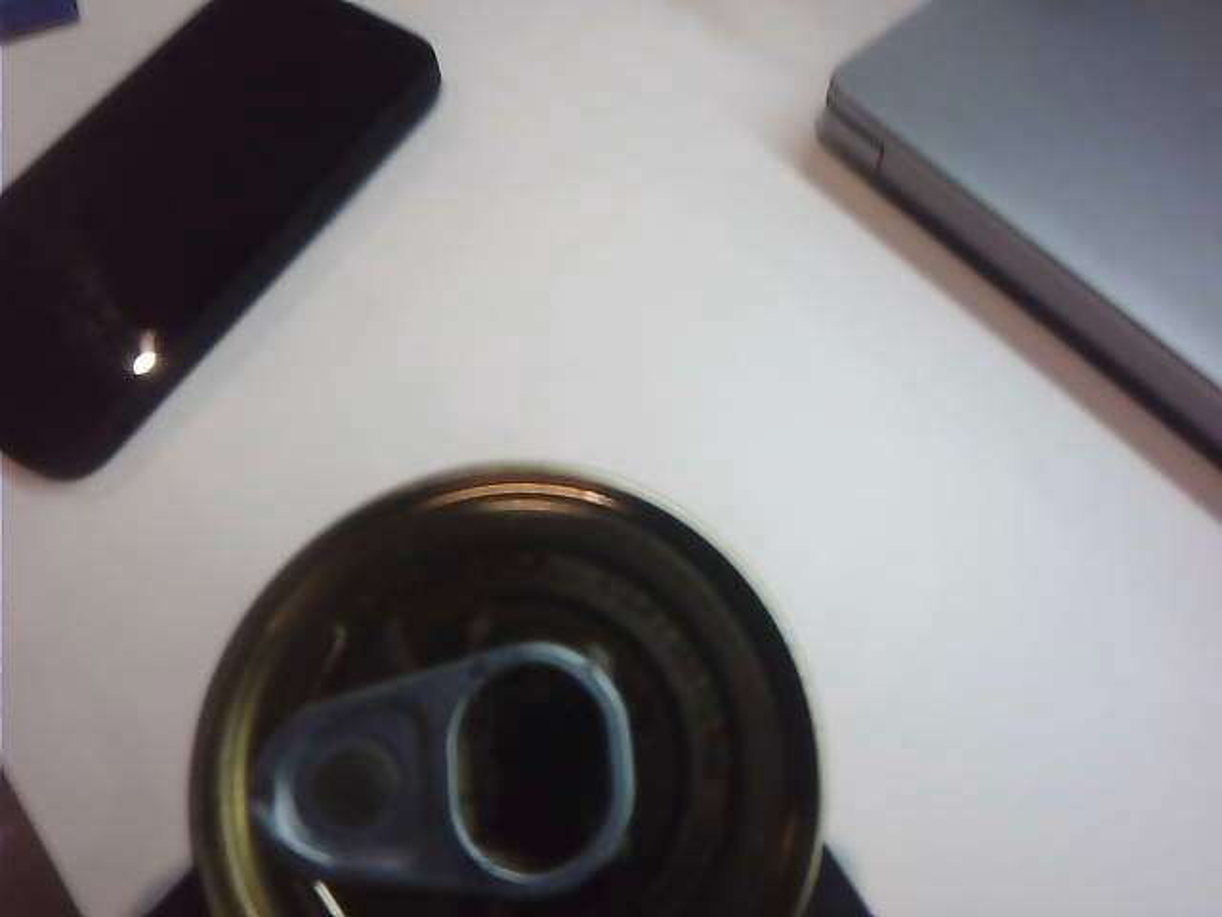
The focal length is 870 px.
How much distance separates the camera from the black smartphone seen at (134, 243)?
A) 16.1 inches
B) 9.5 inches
B) 9.5 inches
